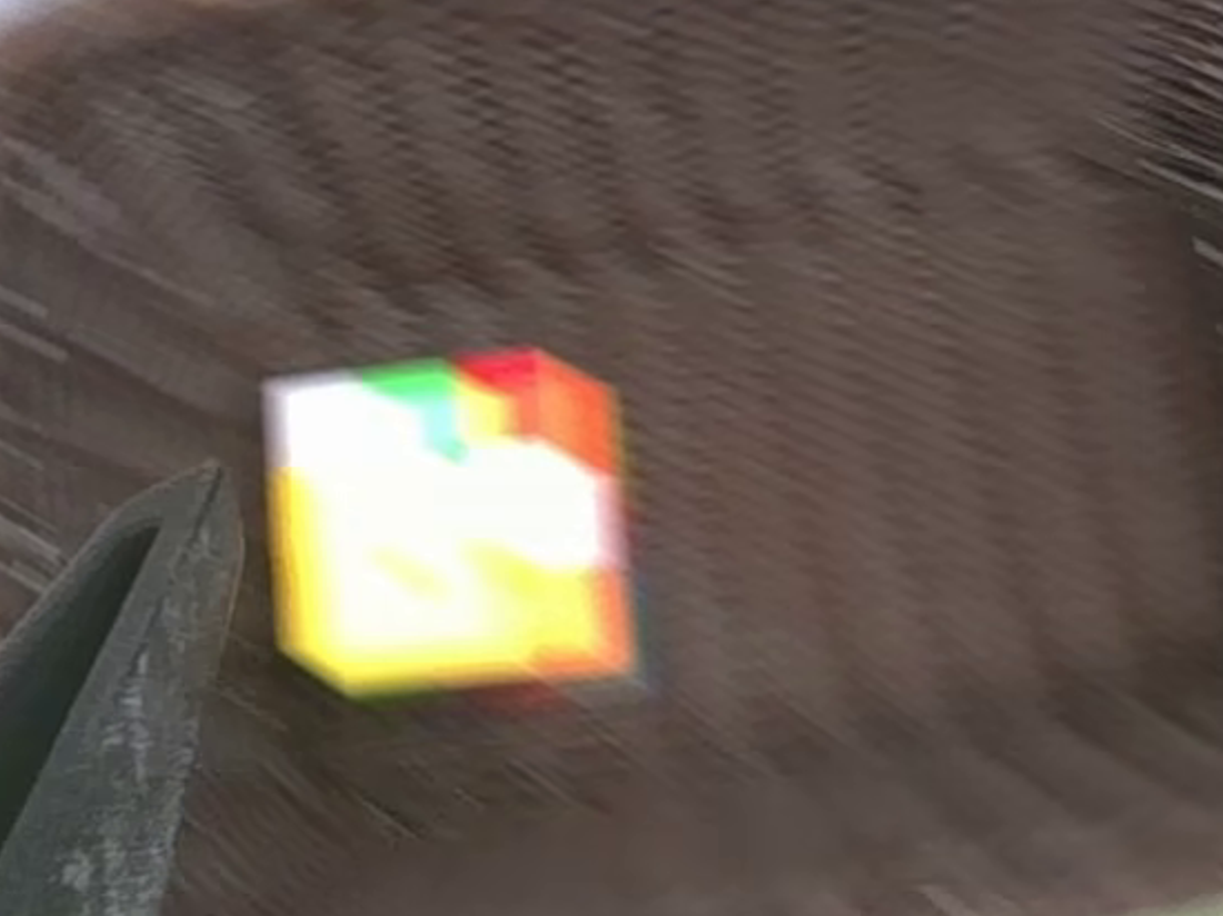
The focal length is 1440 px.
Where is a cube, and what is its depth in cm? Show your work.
Location: (445, 523)
Endpoints: (435, 362), (460, 688)
Size in the image = sqrt((460 - 435)^2 + (688 - 362)^2) = 327 px
True size: about 6.4 cm
Distance from the camera = focal length * true size / size in the image = 1440 * 6.4 / 327 = 28.2 cm
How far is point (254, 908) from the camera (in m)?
0.259
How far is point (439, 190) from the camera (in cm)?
32.7
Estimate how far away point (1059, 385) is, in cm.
33.9
